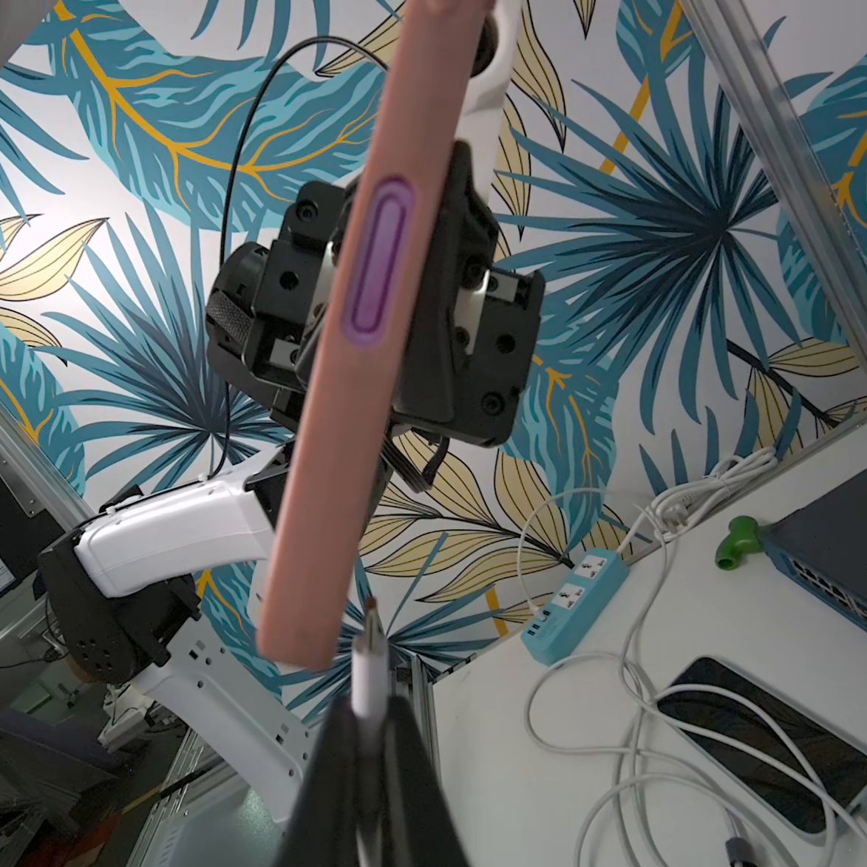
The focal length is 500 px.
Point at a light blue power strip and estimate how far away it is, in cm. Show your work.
Pixel: (579, 605)
Endpoints: (534, 659), (616, 554)
Apparent size = √((616 - 534)² + (659 - 554)²) = 133 px
Real size ≈ 16.4 cm
Depth = focal length · real size / apparent size = 500 · 16.4 / 133 = 61.7 cm
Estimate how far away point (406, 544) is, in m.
0.743
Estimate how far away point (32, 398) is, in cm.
72.3
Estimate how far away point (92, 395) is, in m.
0.716
